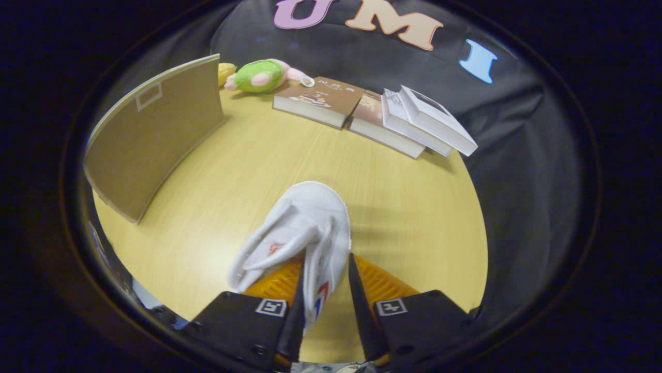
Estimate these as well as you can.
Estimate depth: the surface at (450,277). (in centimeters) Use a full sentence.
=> The camera sees the surface at (450,277) at a depth of 21.2 cm.
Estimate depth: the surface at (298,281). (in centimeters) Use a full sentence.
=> The camera sees the surface at (298,281) at a depth of 9.7 cm.
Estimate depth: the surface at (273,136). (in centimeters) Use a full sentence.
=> The camera sees the surface at (273,136) at a depth of 26.8 cm.
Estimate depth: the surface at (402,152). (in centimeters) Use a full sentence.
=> The camera sees the surface at (402,152) at a depth of 35.2 cm.
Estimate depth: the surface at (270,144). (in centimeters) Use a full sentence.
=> The camera sees the surface at (270,144) at a depth of 25.4 cm.
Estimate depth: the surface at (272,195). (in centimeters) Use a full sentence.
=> The camera sees the surface at (272,195) at a depth of 20.8 cm.
